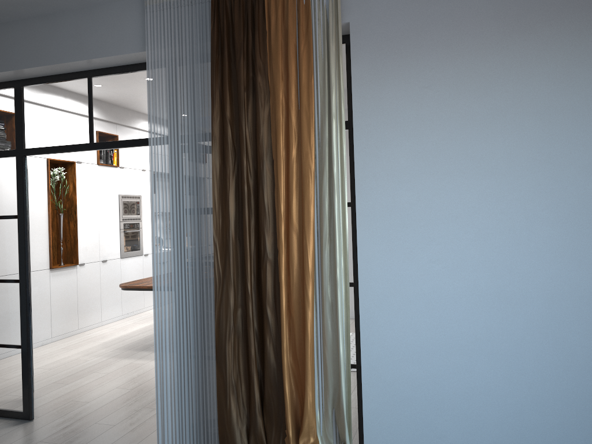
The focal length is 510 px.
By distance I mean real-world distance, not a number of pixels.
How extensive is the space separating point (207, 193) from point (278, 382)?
4.12ft

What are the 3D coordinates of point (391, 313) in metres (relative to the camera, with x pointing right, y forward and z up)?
(0.56, 3.00, -0.61)

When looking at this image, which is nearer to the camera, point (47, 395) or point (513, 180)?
point (513, 180)

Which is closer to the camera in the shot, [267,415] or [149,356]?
[267,415]

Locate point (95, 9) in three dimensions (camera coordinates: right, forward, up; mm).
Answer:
(-1416, 3612, 1403)

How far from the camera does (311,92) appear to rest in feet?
10.0

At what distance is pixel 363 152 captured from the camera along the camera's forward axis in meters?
3.04

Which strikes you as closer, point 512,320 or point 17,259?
point 512,320

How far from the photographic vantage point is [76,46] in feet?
12.0

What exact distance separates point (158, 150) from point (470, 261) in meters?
2.08

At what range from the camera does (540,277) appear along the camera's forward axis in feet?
9.05

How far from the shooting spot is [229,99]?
315cm

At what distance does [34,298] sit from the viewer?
21.0ft

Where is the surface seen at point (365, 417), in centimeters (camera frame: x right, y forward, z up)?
(41, 304, -124)

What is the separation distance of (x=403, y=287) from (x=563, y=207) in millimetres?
958

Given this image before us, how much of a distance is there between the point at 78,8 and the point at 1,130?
1254 mm

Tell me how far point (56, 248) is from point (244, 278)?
508 cm

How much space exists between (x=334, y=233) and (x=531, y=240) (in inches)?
42.1

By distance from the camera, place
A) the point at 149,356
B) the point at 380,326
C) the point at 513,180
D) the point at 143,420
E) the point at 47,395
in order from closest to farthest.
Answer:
the point at 513,180 < the point at 380,326 < the point at 143,420 < the point at 47,395 < the point at 149,356

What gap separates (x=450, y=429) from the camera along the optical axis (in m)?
2.90

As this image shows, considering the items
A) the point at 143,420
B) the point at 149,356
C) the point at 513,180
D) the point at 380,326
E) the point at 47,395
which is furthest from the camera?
the point at 149,356

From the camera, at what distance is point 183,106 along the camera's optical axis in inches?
132

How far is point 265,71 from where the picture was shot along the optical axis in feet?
10.3
